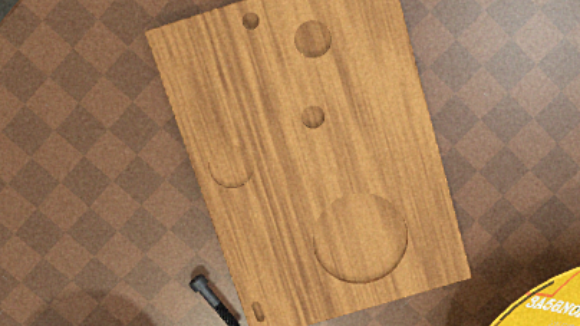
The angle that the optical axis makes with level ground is 78°.
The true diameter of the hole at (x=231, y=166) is 0.02 metres.
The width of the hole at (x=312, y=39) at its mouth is 0.02 metres.
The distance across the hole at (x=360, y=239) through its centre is 0.05 metres.
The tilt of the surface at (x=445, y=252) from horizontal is 0°.
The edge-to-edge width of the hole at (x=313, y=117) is 0.01 metres.
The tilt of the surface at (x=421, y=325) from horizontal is 0°.
